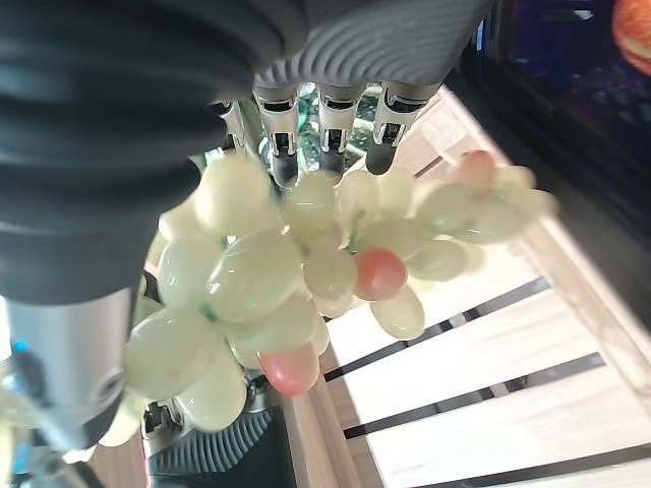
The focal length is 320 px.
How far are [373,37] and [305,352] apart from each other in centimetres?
8.5

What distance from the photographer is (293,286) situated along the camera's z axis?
95 millimetres

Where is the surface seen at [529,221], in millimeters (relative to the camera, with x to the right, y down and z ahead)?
(97, -17, 143)

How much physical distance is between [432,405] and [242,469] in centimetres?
32.8

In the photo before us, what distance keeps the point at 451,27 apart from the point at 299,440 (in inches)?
6.86

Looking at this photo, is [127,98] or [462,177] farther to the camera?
[462,177]

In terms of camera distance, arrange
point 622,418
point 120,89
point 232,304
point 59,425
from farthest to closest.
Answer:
point 622,418, point 232,304, point 59,425, point 120,89

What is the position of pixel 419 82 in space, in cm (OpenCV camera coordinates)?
(3.1, -5.0, 9.2)

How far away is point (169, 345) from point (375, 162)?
0.384ft

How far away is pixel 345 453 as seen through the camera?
455 millimetres

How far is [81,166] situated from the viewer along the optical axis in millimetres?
47

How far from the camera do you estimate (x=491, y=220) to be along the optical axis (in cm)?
13.9

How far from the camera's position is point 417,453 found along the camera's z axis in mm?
411

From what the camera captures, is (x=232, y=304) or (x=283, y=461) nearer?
(x=232, y=304)

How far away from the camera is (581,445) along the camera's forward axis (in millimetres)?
303

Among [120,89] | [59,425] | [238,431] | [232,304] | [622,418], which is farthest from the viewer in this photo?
[622,418]

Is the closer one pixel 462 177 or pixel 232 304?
pixel 232 304

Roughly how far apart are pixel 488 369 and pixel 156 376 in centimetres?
37.9

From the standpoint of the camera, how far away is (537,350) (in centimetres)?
33.1

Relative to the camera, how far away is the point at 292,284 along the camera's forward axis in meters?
0.095

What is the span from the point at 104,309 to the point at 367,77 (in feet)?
0.267

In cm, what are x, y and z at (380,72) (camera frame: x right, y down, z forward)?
(1.8, -4.8, 8.3)

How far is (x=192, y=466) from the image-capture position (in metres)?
0.136
